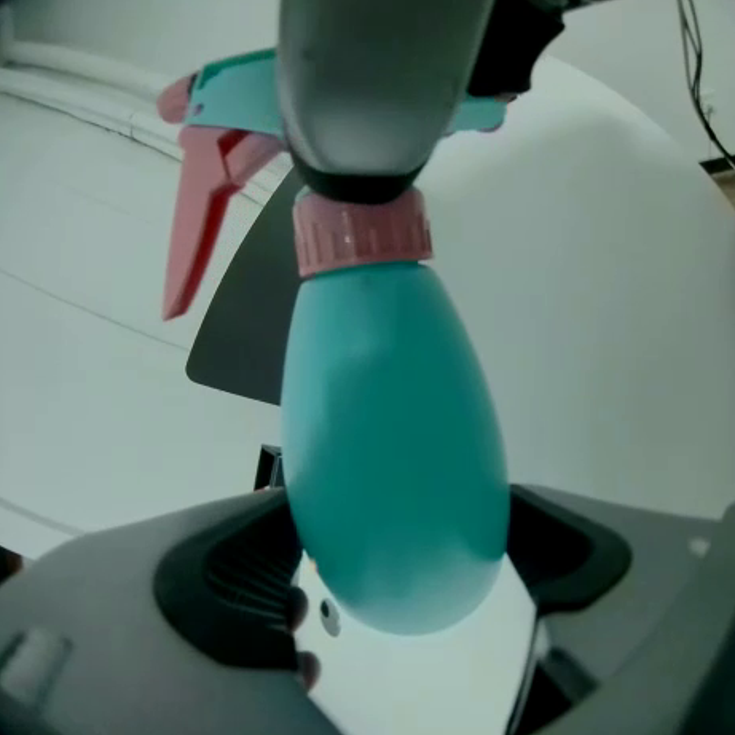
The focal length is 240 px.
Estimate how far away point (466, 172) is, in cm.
46.7
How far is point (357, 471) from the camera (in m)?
0.05
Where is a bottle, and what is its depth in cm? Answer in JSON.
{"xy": [394, 461], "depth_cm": 5.0}
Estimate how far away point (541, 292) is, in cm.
24.1
